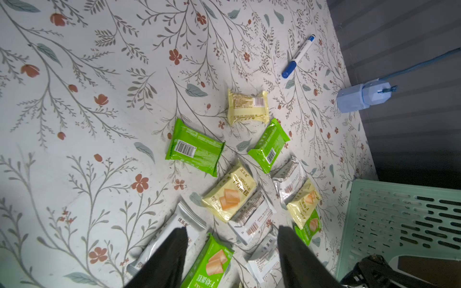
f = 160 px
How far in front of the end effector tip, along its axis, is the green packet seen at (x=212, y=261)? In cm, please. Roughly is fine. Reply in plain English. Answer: Looks like 7 cm.
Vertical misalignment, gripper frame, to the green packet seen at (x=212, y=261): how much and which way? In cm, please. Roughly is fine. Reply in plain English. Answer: Just 15 cm down.
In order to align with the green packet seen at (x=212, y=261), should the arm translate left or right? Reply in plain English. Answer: That's left.
